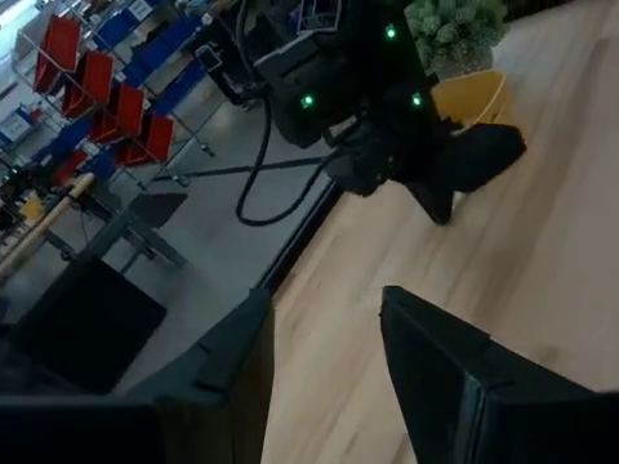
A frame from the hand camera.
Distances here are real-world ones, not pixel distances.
Operator: Find the distance between the point at (464,105) and the point at (155,125). A rough figure will do.
Robot: 12 feet
Operator: Find the distance between the point at (328,246) and the point at (132,228). A rough figure will do.
Robot: 8 feet
Operator: Find the distance between the point at (253,248) and the point at (155,143). A rough figure will do.
Robot: 6 feet
Operator: How far from the camera would you say the point at (272,174) is? A rough figure will do.
Robot: 10 feet
Operator: farther from camera: the point at (132,228) or the point at (155,125)?
Robot: the point at (155,125)
